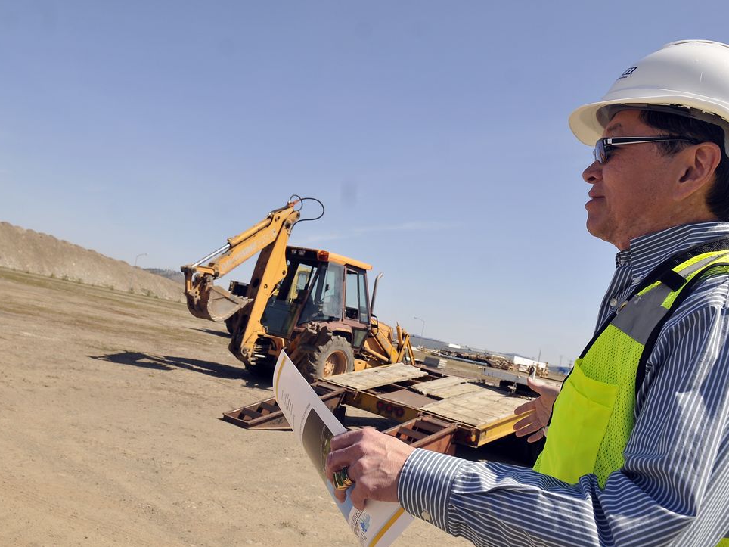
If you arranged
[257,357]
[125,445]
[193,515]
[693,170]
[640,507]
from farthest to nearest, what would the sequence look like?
[257,357] > [125,445] > [193,515] > [693,170] > [640,507]

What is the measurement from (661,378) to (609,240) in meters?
0.83

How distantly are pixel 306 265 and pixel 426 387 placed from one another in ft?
16.2

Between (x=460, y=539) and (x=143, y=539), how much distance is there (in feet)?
9.83

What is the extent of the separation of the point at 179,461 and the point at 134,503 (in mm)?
1348

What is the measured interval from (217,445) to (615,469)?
6.55m

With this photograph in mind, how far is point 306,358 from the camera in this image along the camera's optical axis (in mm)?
11155

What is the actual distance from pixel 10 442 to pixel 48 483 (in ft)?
3.65

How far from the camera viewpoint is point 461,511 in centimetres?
122

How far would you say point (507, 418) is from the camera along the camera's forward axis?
8.01m

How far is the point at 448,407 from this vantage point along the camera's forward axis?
8.18 meters

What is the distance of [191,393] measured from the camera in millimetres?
10179

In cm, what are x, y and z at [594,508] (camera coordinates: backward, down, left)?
(-114, 45, -44)

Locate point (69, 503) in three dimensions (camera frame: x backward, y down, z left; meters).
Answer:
(-4.74, 1.81, 2.31)

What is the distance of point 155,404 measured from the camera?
8749 mm

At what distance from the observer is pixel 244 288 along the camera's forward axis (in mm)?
13223

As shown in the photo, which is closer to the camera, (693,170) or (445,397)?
(693,170)

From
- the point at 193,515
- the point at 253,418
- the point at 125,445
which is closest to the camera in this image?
the point at 193,515

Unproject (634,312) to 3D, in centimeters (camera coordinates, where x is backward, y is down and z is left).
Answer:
(-143, 9, -65)

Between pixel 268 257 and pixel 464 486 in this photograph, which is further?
pixel 268 257

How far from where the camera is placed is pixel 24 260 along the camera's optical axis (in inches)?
2511

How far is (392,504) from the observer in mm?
1415

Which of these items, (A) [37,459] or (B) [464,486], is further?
(A) [37,459]
